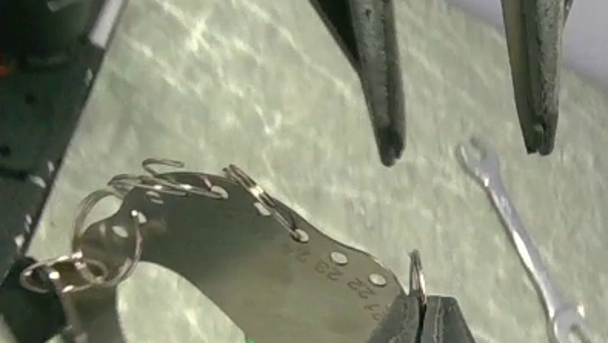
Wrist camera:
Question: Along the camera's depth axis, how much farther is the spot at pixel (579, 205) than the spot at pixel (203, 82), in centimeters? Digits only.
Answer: 12.4

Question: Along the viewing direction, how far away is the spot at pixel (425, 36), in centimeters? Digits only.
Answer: 67.3

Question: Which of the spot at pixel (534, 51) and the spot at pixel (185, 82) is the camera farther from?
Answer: spot at pixel (185, 82)

